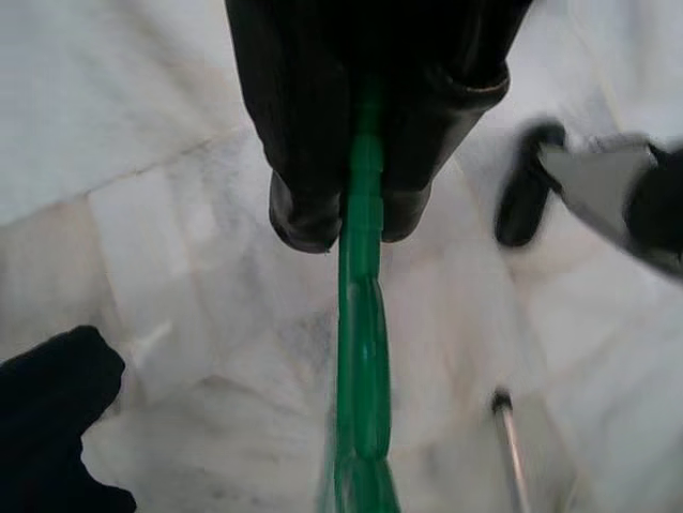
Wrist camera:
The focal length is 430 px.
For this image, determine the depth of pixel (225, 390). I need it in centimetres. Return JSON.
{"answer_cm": 62.3}
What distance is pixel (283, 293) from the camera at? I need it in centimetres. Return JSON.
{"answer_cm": 61.6}
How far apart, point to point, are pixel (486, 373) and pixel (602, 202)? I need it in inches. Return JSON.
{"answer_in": 12.8}
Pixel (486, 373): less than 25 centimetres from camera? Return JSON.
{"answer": false}
